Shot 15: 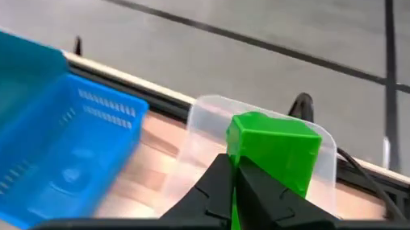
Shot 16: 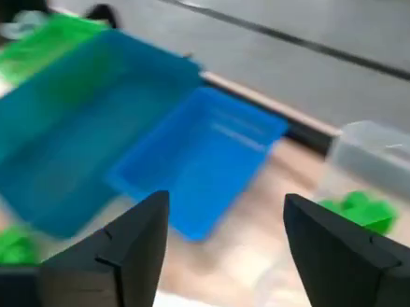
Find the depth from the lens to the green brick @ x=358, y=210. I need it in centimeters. Roughly 27.0cm.
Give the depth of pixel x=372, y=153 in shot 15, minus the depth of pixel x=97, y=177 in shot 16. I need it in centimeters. 105.6cm.
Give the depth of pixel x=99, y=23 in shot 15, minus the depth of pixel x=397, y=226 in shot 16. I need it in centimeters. 161.3cm.
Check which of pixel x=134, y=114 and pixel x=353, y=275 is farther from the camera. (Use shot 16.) Pixel x=134, y=114.
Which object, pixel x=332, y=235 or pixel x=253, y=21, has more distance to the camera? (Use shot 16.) Pixel x=253, y=21.
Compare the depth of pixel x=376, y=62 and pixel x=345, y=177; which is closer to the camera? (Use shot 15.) Pixel x=345, y=177.
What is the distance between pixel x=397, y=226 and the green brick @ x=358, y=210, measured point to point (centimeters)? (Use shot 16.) Roughly 5.6cm.
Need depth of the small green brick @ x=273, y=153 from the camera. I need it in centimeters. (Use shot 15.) Roughly 10.1cm.
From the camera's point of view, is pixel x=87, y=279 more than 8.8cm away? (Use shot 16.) No.
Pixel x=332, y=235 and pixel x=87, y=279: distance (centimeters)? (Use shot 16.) Roughly 5.7cm.
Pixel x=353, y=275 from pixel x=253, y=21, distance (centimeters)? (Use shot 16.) Roughly 227.5cm.
